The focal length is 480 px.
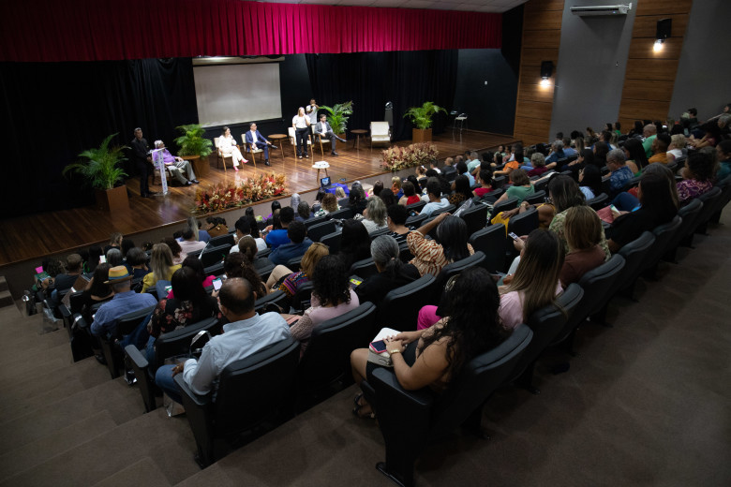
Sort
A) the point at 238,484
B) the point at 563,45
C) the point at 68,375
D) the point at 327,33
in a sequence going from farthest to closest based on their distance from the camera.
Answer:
the point at 563,45, the point at 327,33, the point at 68,375, the point at 238,484

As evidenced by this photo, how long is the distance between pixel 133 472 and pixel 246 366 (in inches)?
32.8

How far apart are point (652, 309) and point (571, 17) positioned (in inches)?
438

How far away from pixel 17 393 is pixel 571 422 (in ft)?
12.6

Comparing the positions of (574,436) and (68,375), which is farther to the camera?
(68,375)

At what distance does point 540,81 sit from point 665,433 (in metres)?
12.9

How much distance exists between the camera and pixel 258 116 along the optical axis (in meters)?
13.0

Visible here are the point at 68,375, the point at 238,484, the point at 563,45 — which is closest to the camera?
the point at 238,484

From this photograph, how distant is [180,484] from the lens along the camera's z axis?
2.19m

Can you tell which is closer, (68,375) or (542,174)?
(68,375)

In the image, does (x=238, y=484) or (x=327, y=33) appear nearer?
(x=238, y=484)

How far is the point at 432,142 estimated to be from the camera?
1405cm

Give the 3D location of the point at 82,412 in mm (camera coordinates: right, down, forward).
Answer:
(-1875, 1119, 3168)

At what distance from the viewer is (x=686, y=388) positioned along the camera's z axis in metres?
2.89

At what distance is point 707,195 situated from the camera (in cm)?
442

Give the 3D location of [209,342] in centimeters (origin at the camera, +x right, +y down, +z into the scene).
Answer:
(-75, 47, 229)

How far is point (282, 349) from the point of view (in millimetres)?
2281

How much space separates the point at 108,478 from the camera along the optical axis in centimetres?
229

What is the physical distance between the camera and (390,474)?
2.24m

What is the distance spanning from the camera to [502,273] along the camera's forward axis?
4.50 metres

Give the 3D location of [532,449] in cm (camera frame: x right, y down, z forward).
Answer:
(84, 103, 241)

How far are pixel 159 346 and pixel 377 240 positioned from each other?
146cm

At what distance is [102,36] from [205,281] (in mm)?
5369
